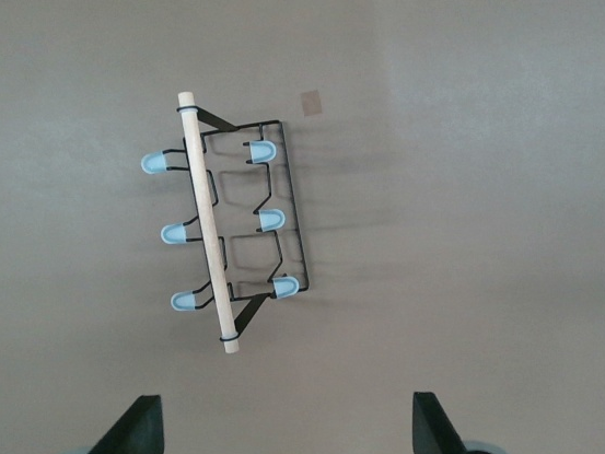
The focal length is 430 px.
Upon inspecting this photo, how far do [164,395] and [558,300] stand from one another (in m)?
0.565

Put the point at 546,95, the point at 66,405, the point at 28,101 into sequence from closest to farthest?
the point at 546,95
the point at 28,101
the point at 66,405

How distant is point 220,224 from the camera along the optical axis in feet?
1.900

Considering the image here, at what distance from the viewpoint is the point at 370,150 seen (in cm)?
55.0

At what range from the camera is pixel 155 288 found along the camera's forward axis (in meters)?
0.596

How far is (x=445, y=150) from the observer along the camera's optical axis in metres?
0.541

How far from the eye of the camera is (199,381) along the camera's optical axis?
23.83 inches

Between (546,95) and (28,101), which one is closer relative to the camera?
(546,95)

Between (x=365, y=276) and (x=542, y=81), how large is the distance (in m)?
0.331

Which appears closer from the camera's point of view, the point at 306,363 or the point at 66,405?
the point at 306,363

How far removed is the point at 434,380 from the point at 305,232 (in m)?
0.272

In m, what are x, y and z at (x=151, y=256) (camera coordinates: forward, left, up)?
(0.592, 0.209, -0.041)

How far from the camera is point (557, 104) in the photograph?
52.3 centimetres

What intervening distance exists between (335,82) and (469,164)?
7.96 inches

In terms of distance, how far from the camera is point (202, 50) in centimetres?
55.6

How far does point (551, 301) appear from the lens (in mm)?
548

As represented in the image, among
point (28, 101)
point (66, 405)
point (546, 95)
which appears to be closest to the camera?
point (546, 95)

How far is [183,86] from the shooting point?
0.563 meters

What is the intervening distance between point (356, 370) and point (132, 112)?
462 millimetres

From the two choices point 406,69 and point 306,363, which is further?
point 306,363

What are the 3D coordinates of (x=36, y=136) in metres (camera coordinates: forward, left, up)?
(0.587, 0.361, 0.123)

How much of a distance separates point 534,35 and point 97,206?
1.996 ft

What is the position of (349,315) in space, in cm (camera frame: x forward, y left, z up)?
(57.5, -6.5, -12.1)
